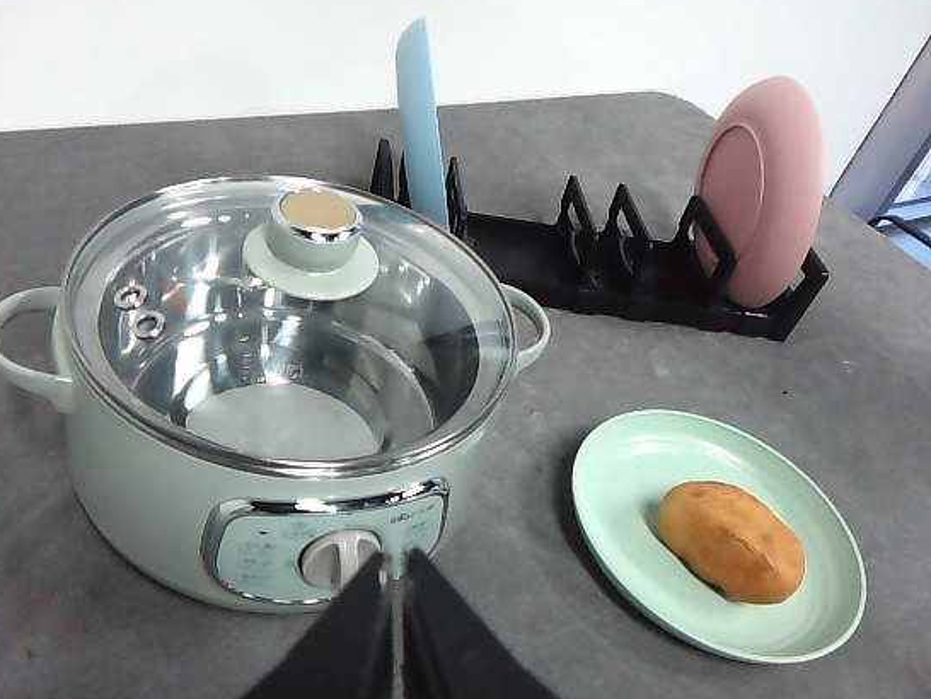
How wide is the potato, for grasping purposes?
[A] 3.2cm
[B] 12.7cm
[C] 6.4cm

C

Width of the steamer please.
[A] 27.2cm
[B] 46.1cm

A

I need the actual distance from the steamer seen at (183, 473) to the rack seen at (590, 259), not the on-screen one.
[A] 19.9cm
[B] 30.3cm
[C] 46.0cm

C

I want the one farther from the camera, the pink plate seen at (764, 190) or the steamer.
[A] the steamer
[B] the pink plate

B

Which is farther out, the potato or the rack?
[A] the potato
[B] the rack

B

